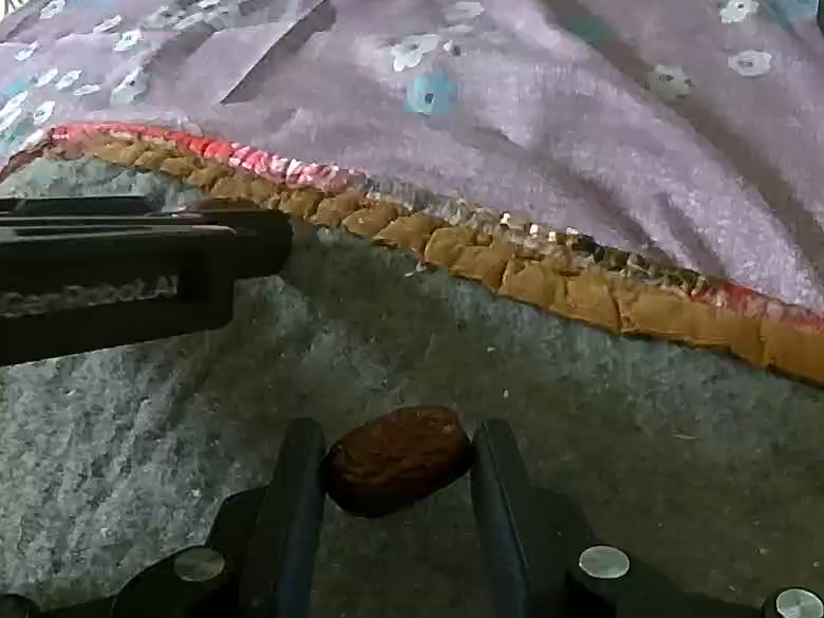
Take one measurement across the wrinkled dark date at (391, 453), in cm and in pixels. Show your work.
Actual span: about 1.7 cm
Edge pixels: (374, 419), (416, 503)
Span in the image = sqrt((416 - 374)^2 + (503 - 419)^2) = 94 px
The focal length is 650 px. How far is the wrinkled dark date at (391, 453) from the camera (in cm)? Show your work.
Distance = focal length * actual span / span in the image = 650 * 1.7 / 94 = 11.8 cm
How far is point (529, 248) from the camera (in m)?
0.17
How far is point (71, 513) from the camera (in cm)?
15.2
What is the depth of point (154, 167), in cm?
23.2
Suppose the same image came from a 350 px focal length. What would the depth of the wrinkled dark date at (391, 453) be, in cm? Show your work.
Distance = focal length * actual span / span in the image = 350 * 1.7 / 94 = 6.3 cm
